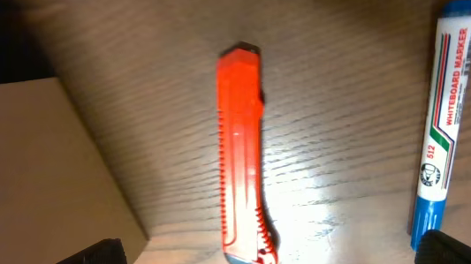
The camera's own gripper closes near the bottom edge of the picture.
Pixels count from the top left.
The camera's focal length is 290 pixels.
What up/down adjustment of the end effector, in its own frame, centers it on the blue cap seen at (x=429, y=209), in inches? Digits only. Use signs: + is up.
-1.0
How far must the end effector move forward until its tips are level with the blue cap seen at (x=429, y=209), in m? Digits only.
0.065
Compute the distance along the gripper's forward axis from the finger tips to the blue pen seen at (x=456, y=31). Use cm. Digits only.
6.6
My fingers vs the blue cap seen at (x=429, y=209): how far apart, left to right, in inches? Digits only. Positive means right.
+3.8
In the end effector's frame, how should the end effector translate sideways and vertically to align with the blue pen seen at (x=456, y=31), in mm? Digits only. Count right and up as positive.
[+85, +69]
